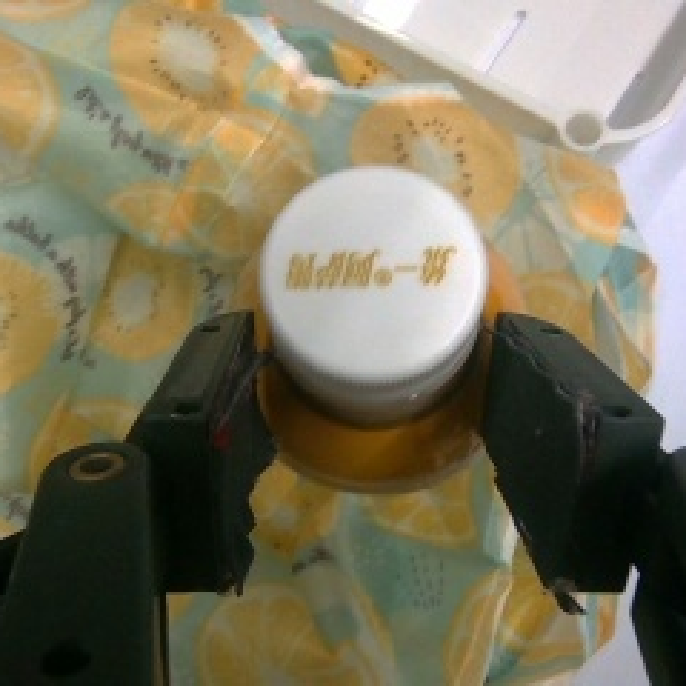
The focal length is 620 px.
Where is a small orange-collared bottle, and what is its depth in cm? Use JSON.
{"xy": [378, 281], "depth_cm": 9.1}
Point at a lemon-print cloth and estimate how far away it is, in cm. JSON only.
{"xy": [47, 158], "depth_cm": 18.1}
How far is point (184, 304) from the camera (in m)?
0.24
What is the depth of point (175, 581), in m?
0.08
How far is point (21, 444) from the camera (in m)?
0.20
